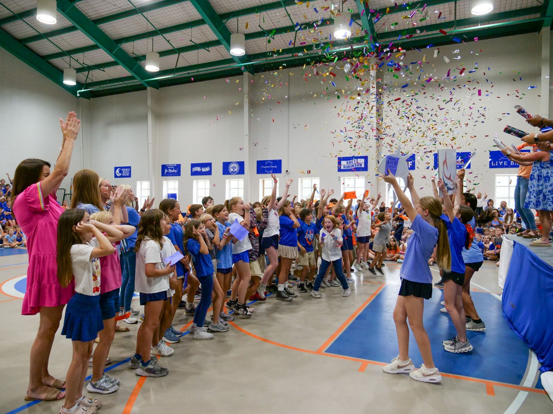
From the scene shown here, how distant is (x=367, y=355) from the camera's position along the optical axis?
12.0 ft

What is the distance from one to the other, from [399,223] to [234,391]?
9.26 metres

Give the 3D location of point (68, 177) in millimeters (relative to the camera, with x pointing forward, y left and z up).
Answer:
(19438, 11396, 1617)

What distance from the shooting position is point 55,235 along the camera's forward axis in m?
2.64

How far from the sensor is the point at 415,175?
1348cm

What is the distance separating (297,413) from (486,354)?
91.2 inches

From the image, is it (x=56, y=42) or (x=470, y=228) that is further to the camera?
(x=56, y=42)

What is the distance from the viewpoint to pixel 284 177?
635 inches

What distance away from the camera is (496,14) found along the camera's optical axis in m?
11.9

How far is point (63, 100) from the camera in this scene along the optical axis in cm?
1916

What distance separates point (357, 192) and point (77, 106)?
16.4 m

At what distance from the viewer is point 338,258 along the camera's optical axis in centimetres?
592

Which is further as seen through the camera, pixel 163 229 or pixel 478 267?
pixel 478 267

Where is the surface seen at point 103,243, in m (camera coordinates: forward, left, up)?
(2.46, 1.20, -0.26)

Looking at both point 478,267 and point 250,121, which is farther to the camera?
point 250,121

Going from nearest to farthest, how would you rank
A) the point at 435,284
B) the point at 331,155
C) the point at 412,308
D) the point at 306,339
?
the point at 412,308 → the point at 306,339 → the point at 435,284 → the point at 331,155

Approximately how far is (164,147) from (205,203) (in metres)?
14.5

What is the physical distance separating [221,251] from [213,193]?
1350 cm

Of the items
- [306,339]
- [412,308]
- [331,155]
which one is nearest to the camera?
[412,308]

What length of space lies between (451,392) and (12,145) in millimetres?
20030

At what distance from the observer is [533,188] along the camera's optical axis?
15.1 feet

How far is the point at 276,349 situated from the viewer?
12.4 feet

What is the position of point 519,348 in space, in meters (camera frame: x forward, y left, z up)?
(3.83, -2.63, -1.54)
